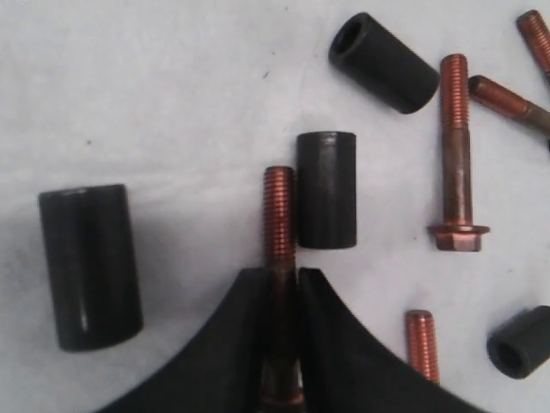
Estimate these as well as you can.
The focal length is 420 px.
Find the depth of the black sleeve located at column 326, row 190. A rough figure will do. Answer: Roughly 11 cm.
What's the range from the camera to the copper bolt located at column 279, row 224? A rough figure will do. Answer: Roughly 11 cm.
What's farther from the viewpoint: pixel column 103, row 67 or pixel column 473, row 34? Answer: Pixel column 473, row 34.
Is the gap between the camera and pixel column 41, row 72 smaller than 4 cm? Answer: No.
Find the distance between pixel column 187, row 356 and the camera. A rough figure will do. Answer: Roughly 7 cm.
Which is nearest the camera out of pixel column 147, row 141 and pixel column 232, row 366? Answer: Pixel column 232, row 366.
